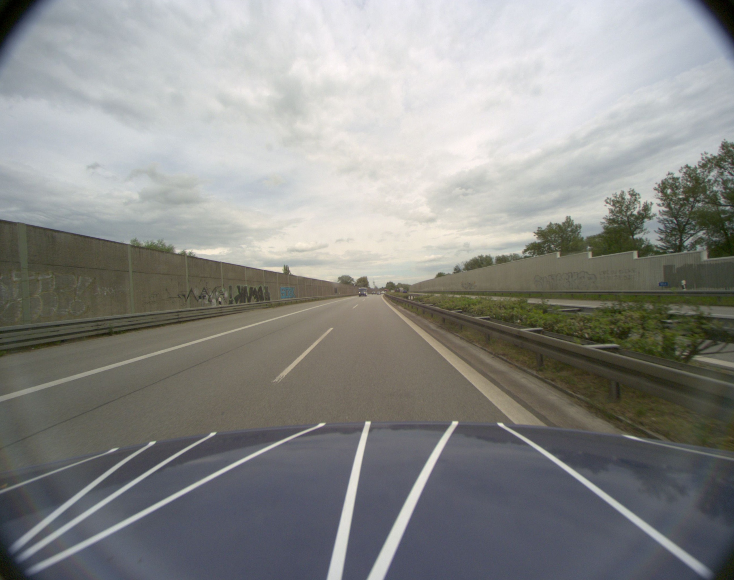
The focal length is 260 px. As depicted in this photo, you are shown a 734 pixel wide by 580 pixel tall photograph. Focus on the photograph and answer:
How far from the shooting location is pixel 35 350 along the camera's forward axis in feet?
26.2

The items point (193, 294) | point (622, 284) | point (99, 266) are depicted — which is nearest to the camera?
point (99, 266)

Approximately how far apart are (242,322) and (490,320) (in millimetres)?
13031

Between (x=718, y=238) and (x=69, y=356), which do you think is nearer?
(x=69, y=356)

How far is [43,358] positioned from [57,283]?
470cm

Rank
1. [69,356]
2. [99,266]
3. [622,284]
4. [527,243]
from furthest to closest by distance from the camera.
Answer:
1. [527,243]
2. [622,284]
3. [99,266]
4. [69,356]

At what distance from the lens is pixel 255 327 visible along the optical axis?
1254 centimetres

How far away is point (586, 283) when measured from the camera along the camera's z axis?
74.3 feet

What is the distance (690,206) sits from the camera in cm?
3670

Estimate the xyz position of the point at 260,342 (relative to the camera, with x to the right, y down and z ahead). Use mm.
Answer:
(-3645, 1669, 8736)

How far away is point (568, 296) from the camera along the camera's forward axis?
76.8 ft

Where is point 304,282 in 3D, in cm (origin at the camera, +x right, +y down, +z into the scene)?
(-1087, -170, 4382)

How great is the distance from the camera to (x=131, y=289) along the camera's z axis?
13.1m

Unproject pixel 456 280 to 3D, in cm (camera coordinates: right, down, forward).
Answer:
(1961, -270, 5744)

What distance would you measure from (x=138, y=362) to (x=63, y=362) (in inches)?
88.5

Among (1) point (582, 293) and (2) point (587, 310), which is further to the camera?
(1) point (582, 293)

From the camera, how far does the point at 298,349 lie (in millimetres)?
7550

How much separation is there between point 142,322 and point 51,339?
10.9 ft

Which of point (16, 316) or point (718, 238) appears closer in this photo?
point (16, 316)

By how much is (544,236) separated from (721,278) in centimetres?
6068

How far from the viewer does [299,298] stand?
114 ft

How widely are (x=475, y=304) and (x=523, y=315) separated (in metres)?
2.83

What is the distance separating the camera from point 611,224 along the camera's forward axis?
53348 millimetres
